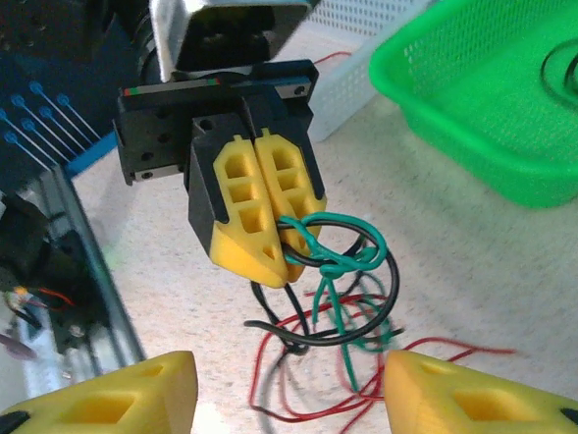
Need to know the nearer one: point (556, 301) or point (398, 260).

The nearer one is point (556, 301).

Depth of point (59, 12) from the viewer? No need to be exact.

Depth: 192mm.

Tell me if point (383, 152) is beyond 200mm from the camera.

Yes

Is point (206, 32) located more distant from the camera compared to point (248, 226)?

No

